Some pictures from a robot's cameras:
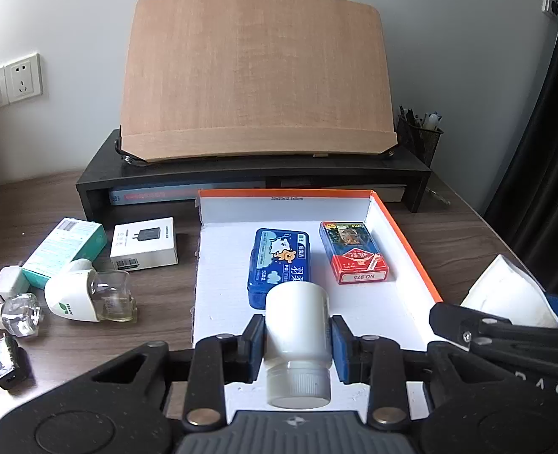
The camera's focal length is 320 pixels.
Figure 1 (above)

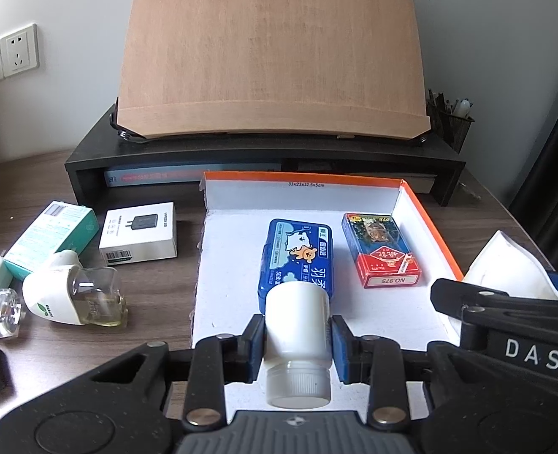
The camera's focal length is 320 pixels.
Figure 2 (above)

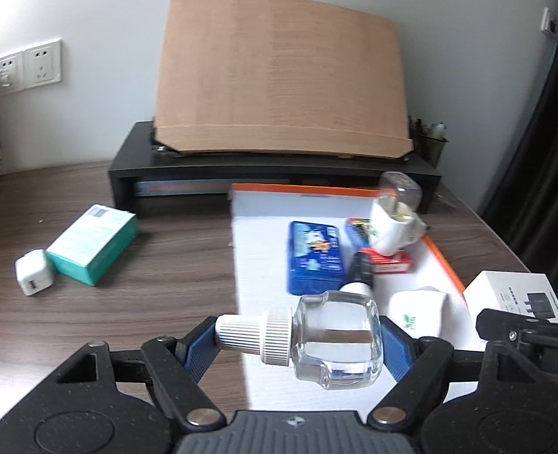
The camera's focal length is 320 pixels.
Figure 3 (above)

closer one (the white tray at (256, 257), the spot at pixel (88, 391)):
spot at pixel (88, 391)
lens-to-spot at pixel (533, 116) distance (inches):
24.0
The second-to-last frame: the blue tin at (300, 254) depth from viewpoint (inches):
10.4
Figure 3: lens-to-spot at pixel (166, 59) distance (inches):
15.1
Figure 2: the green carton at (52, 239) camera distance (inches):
10.3
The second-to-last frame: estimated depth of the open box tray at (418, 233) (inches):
12.3
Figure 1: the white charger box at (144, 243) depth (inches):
13.1
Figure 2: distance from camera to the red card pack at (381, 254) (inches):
11.4
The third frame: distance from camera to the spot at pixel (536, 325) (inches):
4.0
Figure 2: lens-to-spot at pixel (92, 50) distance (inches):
15.2
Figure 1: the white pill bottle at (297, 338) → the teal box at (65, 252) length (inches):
12.3
